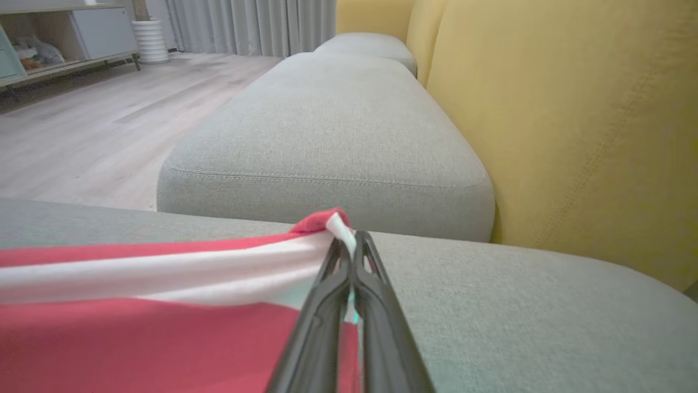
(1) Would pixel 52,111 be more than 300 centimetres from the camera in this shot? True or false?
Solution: False.
